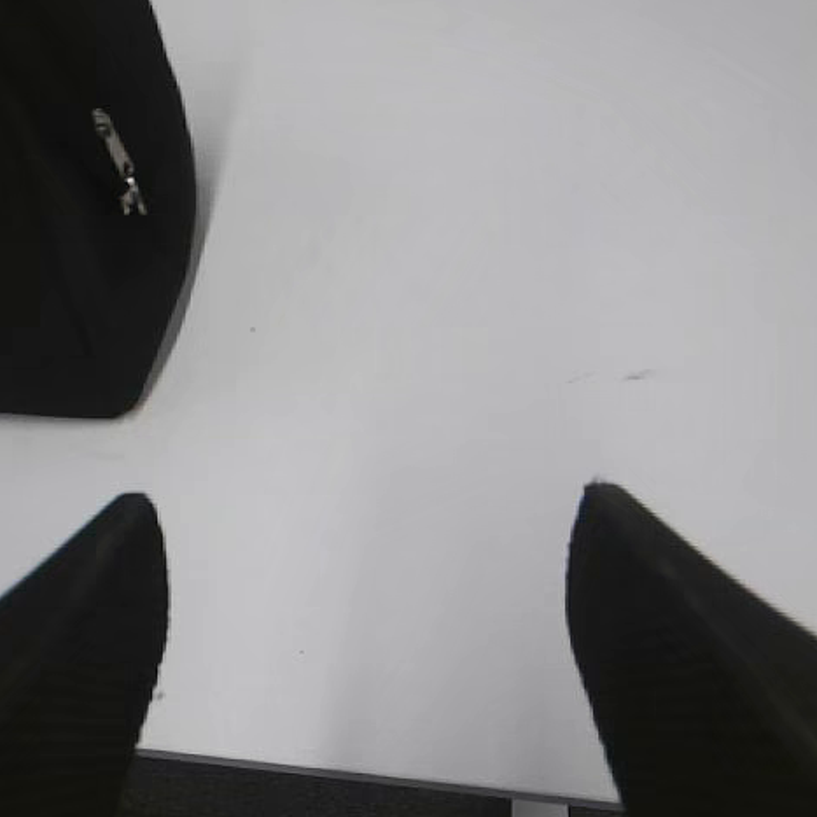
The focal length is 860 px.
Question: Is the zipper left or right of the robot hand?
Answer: left

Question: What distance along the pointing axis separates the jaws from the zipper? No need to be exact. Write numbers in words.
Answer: twenty-five centimetres

